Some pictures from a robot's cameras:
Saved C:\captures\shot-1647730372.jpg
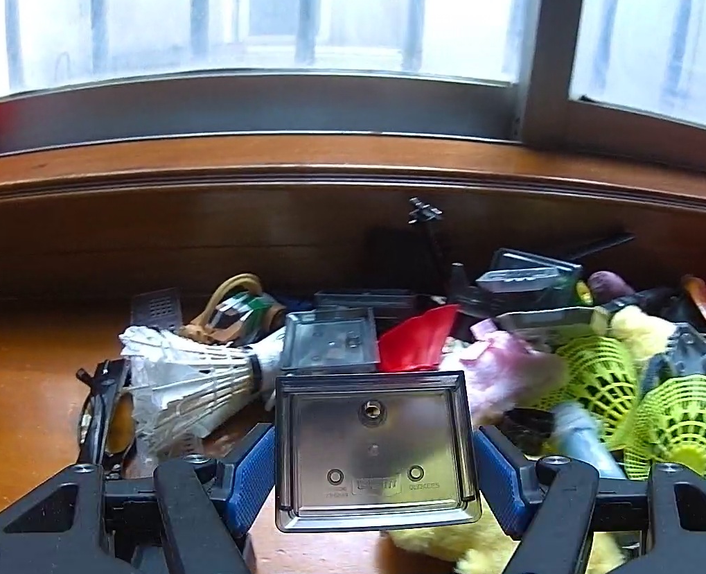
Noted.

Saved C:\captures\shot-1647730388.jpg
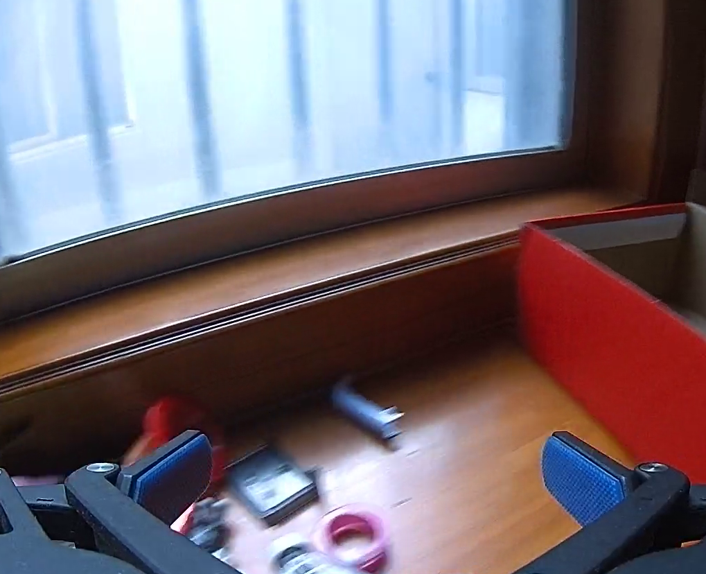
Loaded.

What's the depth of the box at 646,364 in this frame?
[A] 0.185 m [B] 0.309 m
B
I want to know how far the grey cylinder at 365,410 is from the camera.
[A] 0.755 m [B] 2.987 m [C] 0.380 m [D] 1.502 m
C
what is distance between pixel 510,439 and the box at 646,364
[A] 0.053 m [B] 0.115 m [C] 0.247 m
B
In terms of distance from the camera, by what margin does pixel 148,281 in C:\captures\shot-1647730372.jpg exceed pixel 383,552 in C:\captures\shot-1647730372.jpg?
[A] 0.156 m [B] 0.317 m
A
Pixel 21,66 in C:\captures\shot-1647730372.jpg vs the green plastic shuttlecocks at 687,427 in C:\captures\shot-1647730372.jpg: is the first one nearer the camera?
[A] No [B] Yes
A
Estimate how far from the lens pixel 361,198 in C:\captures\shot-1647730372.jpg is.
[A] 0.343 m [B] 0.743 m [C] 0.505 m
A
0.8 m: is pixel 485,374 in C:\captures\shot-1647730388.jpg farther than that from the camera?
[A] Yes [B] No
B
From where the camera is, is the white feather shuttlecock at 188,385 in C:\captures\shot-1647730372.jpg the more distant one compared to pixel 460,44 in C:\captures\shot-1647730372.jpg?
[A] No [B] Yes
A
